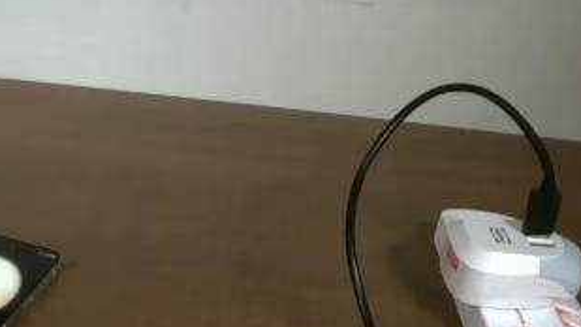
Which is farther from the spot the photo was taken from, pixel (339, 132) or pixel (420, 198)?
Pixel (339, 132)
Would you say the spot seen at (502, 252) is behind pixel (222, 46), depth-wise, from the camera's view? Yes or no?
No
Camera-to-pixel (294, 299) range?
Approximately 0.375 m
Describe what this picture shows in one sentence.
A black cable is plugged into a white device on the right of a brown wooden surface, with the corner of a dark, phone-like device at the left edge and a pale wall behind.
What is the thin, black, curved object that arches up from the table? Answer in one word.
Cable
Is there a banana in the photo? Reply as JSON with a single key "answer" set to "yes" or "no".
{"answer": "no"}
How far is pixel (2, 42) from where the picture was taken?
Approximately 0.588 m
